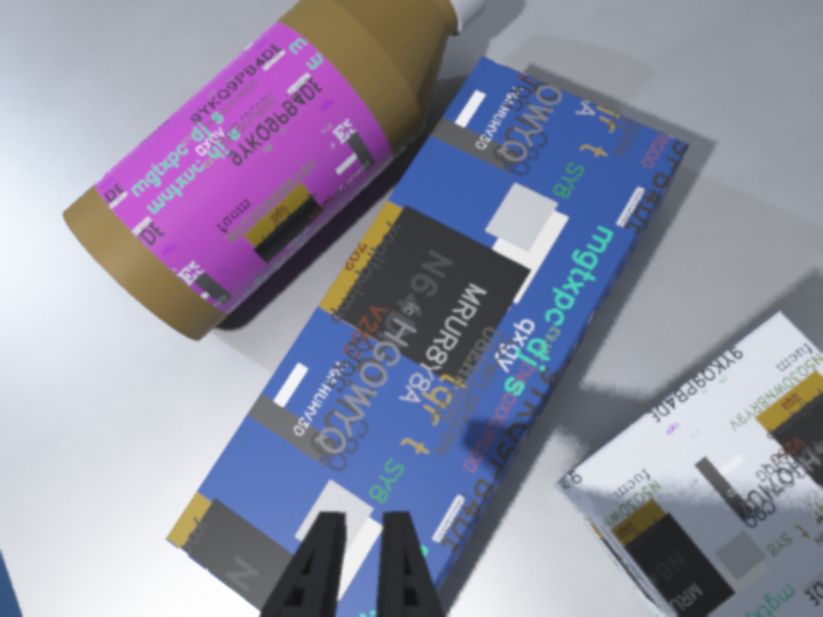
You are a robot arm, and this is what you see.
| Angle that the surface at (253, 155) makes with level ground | 29 degrees |
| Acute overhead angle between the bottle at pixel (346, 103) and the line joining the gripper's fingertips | 44 degrees |
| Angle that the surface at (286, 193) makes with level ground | 59 degrees |
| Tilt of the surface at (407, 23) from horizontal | 43 degrees |
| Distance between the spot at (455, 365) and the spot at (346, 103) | 97 mm |
